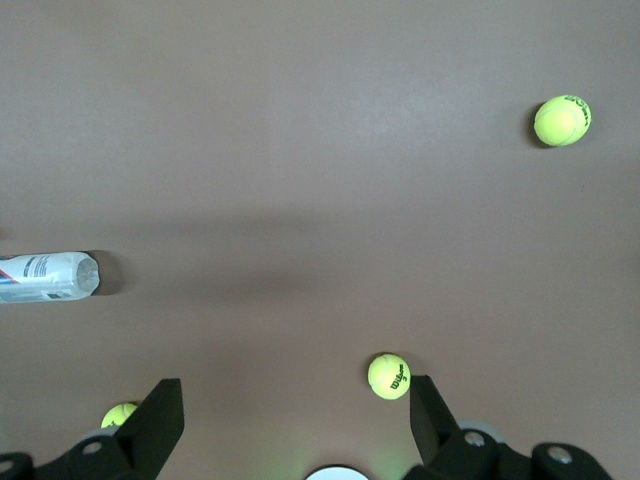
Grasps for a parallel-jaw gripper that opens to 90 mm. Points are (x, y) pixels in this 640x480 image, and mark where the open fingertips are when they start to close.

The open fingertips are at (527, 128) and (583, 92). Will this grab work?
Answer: Yes

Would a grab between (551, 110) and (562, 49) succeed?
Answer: No

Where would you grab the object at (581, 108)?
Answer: [[557, 89], [558, 153]]

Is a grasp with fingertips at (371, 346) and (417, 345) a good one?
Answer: No

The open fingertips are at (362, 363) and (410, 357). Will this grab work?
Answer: No

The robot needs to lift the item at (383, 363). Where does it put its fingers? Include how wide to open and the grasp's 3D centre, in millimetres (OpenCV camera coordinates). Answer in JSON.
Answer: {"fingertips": [[362, 378], [414, 367]], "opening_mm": 84, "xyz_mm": [106, 212, 623]}

